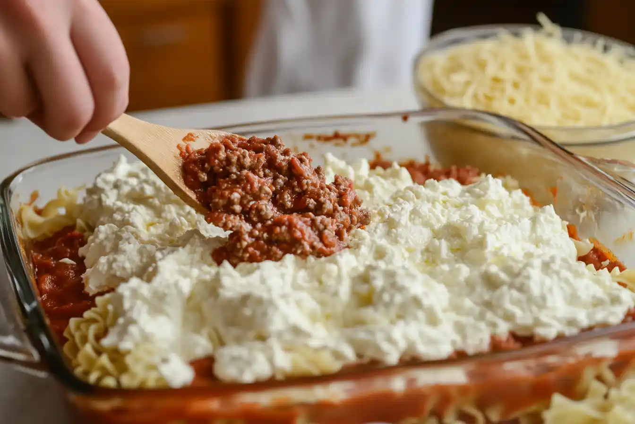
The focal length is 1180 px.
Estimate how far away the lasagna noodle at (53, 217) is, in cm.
73.0
